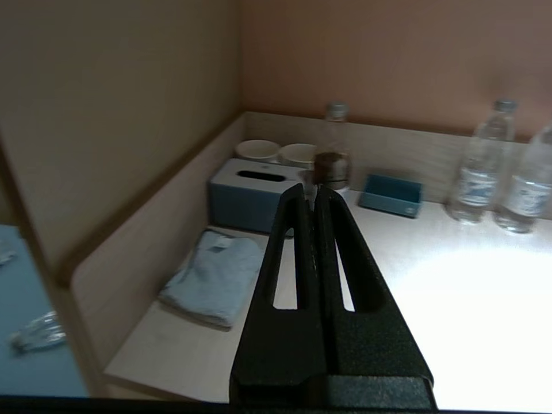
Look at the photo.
> quick q: pixel <466, 164> farther from cam than pixel <204, 363>? Answer yes or no.
Yes.
> Report the depth value at pixel <108, 163>.
408 mm.
> Now determine: pixel <502, 361> or pixel <508, 190>, which is farther from the camera?
Pixel <508, 190>.
> At what distance from the camera does pixel <167, 26> appear?
472 mm.
> Estimate, in the real 3D scene, the distance from pixel <167, 26> to pixel <466, 164>.
549 mm.
> What's the camera depth reading for pixel <181, 130>?
556 mm.
